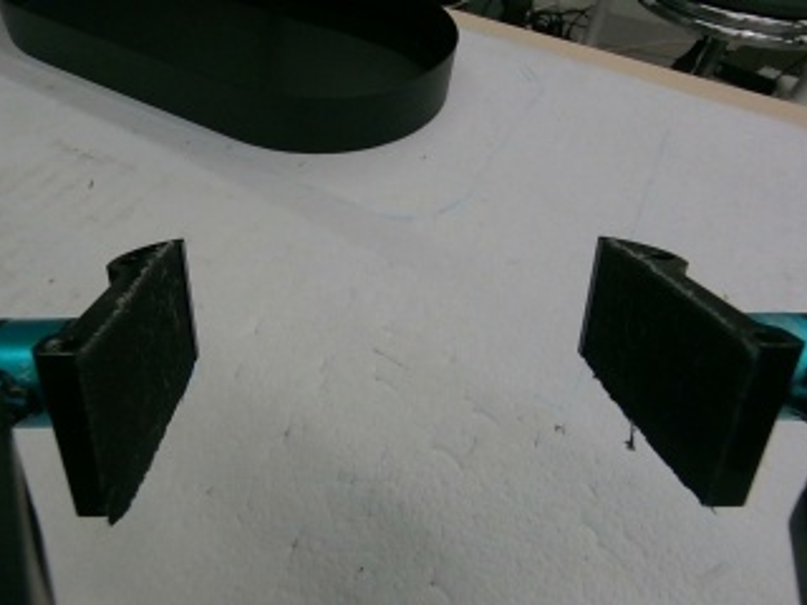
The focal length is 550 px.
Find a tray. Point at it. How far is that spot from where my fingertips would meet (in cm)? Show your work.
Where the fingertips would meet: pixel (388, 334), depth ≈ 11.2 cm
Tray: pixel (316, 102), depth ≈ 24.6 cm
Ahead = object depth - fingertip depth = 24.6 - 11.2 = 13.4 cm
Right of the fingertips ≈ -2.1 cm
Down from the fingertips ≈ -9.6 cm
Straight-line distance = √(ahead² + right² + down²) = √(13.4² + (-2.1)² + (-9.6)²) = 16.6 cm
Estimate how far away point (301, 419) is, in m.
0.171
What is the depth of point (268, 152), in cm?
26.5
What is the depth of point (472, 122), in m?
0.290
